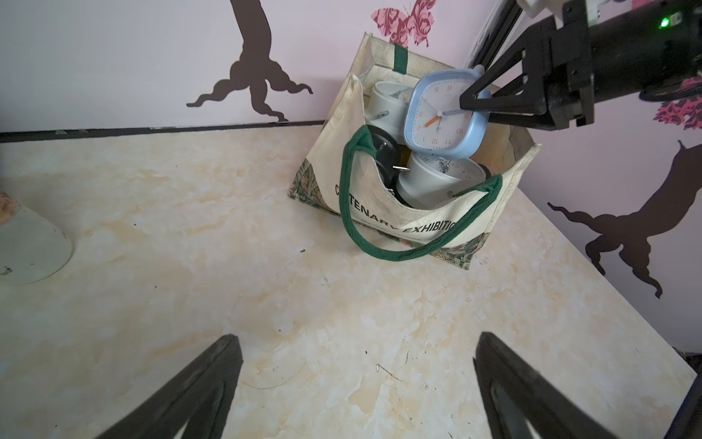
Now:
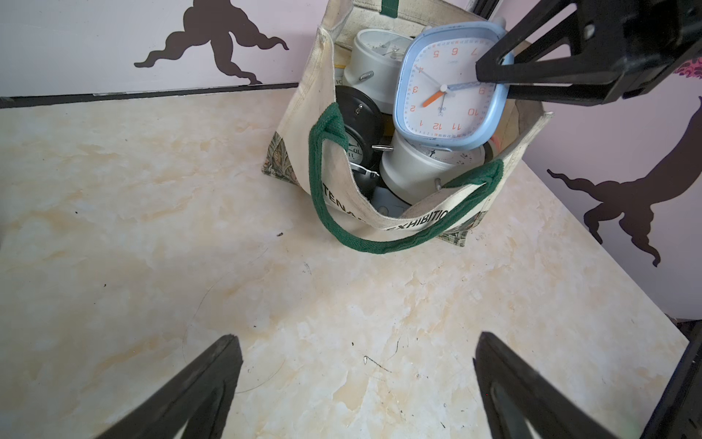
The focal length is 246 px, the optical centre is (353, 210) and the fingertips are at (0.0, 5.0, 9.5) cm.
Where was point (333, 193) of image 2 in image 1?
[359, 200]
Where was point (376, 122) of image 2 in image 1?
[393, 155]
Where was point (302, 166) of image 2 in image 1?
[331, 181]
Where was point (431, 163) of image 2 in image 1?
[443, 177]
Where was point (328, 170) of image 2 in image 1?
[356, 179]
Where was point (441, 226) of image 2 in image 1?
[451, 233]
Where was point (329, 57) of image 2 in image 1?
[359, 95]
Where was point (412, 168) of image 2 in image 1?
[427, 182]
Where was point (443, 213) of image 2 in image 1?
[452, 223]
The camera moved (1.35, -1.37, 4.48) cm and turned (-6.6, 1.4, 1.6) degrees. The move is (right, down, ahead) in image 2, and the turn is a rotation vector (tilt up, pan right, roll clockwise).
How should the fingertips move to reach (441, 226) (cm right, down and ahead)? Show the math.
In image 1: (451, 233)
Lens distortion: small, but non-square pixels can throw off triangulation
Depth by eye ~ 22.7 cm
Right of the camera = (x - centre x) * depth / focal length = (441 - 353) * 22.7 / 246 = 8.1 cm
Down from the camera = (y - centre y) * depth / focal length = (226 - 210) * 22.7 / 246 = 1.5 cm
Offset = (right, down, depth) - fingertips = (8.1, 1.5, 22.7) - (0.0, 5.0, 9.5) = (8.1, -3.5, 13.2) cm
If I closed now, would that point be between the fingertips? no
